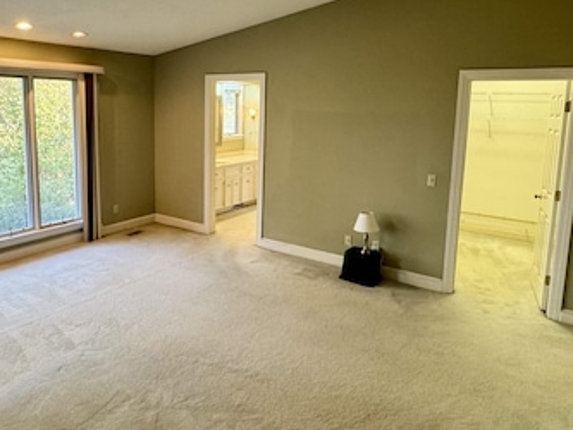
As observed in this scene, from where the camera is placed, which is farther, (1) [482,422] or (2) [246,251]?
(2) [246,251]

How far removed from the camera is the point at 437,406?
9.52ft

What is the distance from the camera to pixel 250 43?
506 cm

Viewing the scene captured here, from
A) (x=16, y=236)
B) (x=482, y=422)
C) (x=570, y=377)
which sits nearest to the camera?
(x=482, y=422)

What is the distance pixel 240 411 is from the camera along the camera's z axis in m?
2.71

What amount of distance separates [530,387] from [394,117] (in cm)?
241

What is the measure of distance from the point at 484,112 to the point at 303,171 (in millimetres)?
2848

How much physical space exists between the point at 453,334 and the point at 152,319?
92.8 inches

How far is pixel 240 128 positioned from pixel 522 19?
5.12 m

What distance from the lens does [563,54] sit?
3.62 meters

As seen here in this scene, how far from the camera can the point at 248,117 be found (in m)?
8.13

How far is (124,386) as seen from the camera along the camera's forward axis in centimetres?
285

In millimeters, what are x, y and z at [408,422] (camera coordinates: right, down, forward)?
(653, 1119, 2746)

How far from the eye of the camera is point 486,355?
3.50 m

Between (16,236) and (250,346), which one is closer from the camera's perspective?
(250,346)

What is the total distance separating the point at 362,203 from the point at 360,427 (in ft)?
8.18

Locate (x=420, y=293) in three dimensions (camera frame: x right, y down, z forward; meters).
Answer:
(1.22, 0.69, 4.50)

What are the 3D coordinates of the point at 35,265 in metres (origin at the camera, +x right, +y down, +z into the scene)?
(-2.68, 0.52, 4.67)

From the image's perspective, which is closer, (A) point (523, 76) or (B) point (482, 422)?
(B) point (482, 422)

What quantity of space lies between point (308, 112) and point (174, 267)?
2201 millimetres

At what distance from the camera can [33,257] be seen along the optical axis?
16.2 feet

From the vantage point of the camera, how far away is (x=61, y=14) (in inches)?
145

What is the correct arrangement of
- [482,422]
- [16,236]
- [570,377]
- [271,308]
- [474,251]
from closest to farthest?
[482,422] → [570,377] → [271,308] → [16,236] → [474,251]
